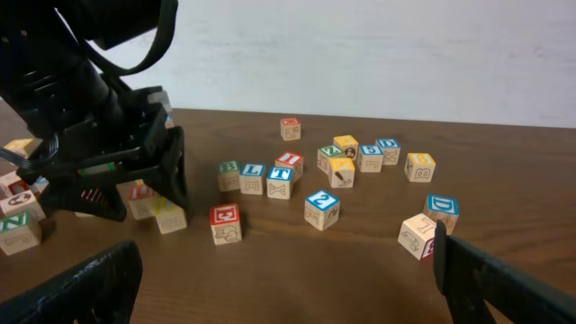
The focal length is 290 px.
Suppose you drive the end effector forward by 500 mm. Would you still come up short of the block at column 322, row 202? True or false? False.
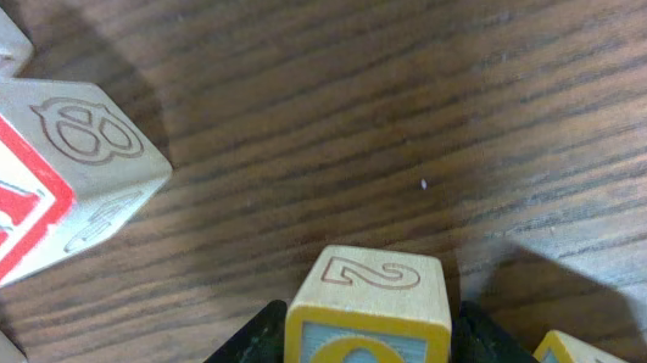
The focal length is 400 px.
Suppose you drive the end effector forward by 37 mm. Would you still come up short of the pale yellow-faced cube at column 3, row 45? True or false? False.
